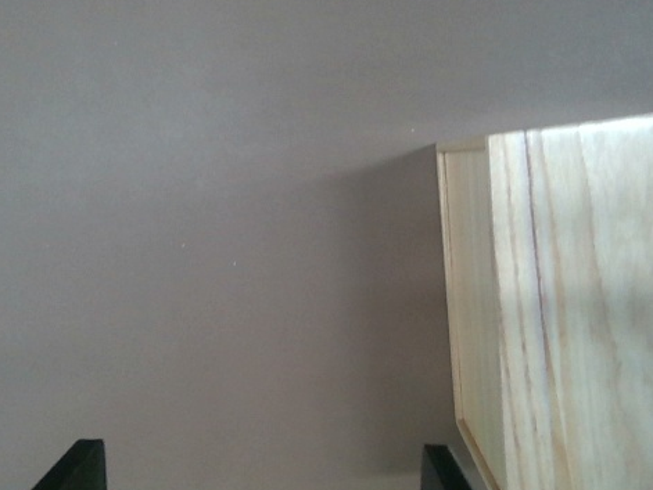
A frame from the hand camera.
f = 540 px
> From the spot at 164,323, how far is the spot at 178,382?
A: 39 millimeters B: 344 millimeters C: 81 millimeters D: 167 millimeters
C
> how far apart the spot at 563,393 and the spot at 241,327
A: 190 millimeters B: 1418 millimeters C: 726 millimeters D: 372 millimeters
D
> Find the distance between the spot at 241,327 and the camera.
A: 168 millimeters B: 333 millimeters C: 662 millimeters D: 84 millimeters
C
